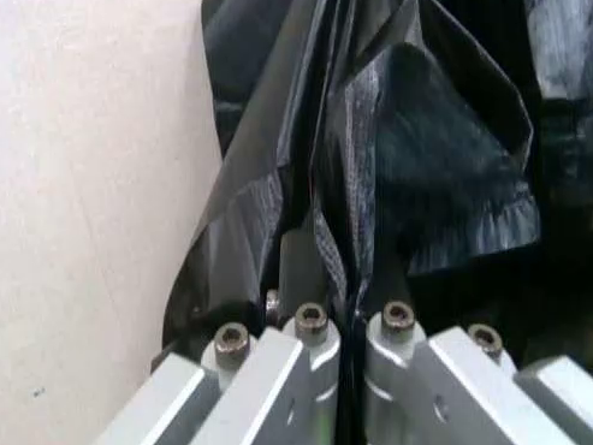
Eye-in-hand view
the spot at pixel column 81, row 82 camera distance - 228 millimetres
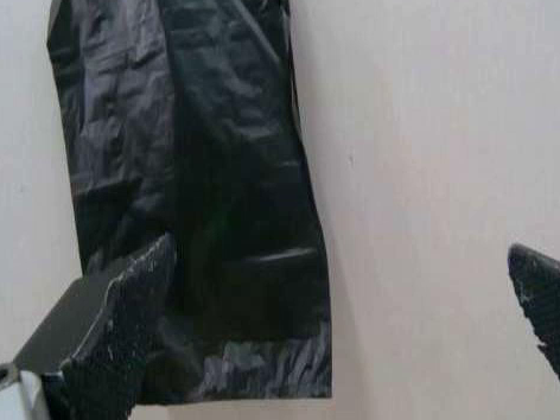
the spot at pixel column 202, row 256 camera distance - 477 millimetres
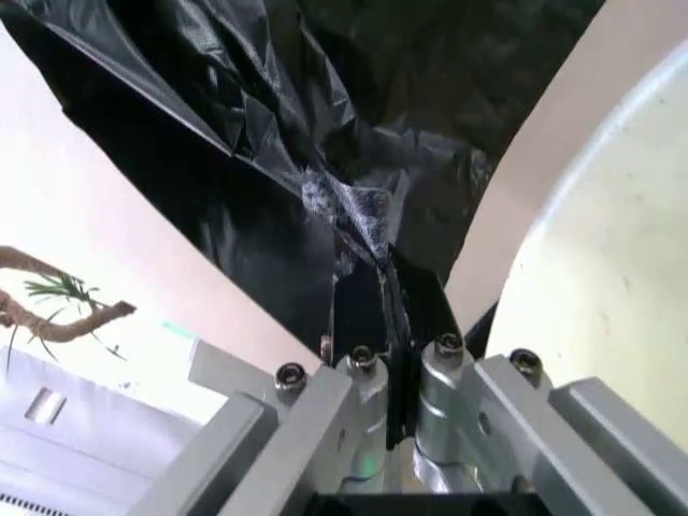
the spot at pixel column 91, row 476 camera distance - 998 millimetres
